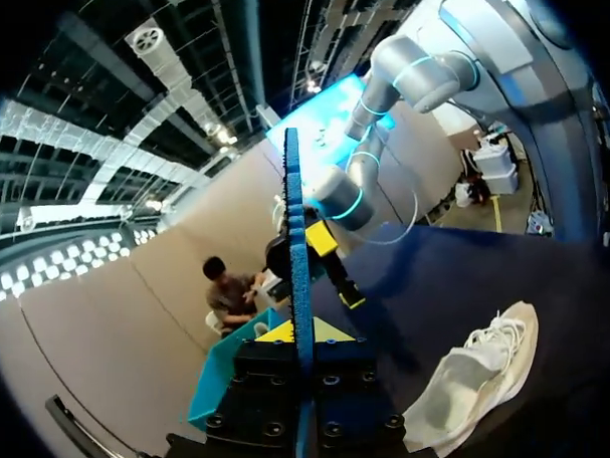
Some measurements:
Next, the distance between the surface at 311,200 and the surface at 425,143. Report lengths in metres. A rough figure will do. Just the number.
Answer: 2.5
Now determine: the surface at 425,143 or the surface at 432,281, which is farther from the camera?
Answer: surface at 425,143
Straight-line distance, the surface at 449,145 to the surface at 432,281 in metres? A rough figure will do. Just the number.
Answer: 2.9
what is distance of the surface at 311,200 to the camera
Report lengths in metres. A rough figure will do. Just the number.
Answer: 0.5
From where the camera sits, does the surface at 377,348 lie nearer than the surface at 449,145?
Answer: yes
